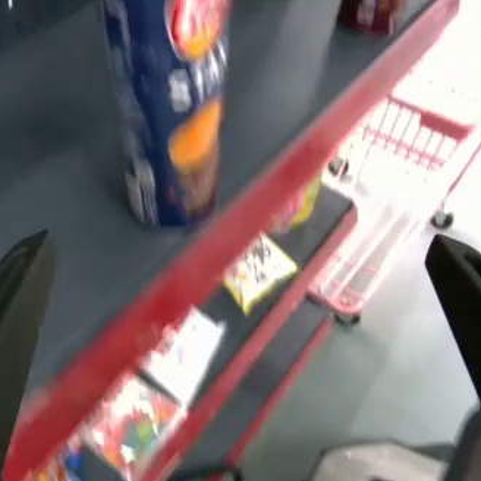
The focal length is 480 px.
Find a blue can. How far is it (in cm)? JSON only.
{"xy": [166, 34], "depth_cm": 22.9}
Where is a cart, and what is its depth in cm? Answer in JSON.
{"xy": [406, 153], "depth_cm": 84.7}
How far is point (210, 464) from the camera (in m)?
1.025
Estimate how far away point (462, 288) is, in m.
0.116
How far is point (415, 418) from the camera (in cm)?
121.8
